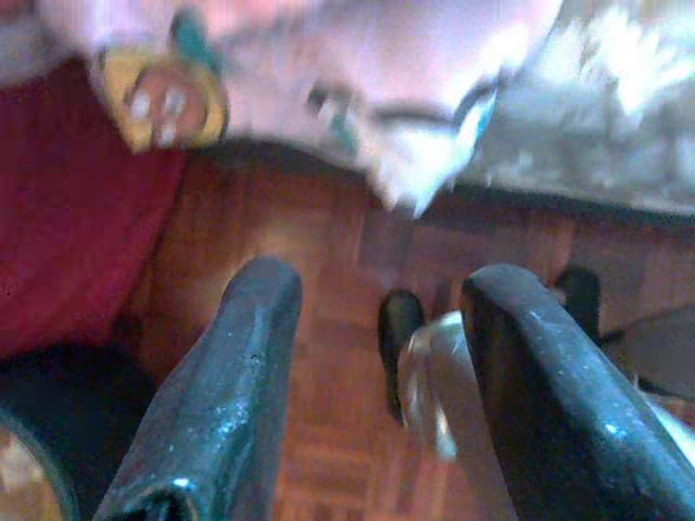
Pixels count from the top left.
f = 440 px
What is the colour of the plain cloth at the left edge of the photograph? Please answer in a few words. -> Dark red
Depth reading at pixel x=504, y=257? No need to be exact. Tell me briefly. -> The range from the camera to pixel x=504, y=257 is 669 mm.
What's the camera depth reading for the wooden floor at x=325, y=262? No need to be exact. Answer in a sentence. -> The z-distance from the camera to the wooden floor at x=325, y=262 is 672 mm.
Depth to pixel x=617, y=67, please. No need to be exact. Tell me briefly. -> Measured from the camera, pixel x=617, y=67 is 261 mm away.
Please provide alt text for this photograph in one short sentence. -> A blurry view past two gripper fingers towards a parquet floor, with patterned fabric above it.
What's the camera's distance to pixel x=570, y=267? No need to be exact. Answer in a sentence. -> The distance from the camera to pixel x=570, y=267 comes out to 664 mm.
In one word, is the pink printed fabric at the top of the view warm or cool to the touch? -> Indeterminable
